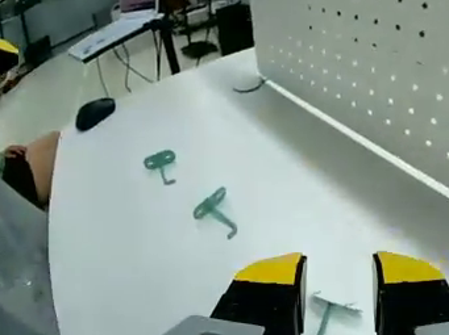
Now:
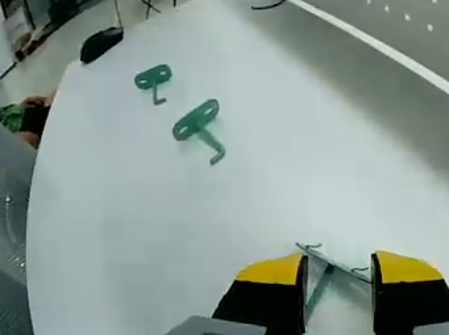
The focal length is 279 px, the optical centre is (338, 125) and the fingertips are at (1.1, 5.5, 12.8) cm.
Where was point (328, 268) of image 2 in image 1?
[328, 307]
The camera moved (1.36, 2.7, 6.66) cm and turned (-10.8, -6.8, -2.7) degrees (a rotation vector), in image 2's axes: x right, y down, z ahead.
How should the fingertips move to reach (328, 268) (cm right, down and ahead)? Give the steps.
Same point in image 1: (328, 307)
Lens distortion: too large to triangulate
Estimated depth: about 13.0 cm
Right of the camera: about -0.5 cm
Down from the camera: about 7.4 cm
Offset = (right, down, depth) - fingertips = (-0.5, 7.4, 13.0) - (1.1, 5.5, 12.8) = (-1.6, 1.9, 0.2) cm
Between the fingers? no
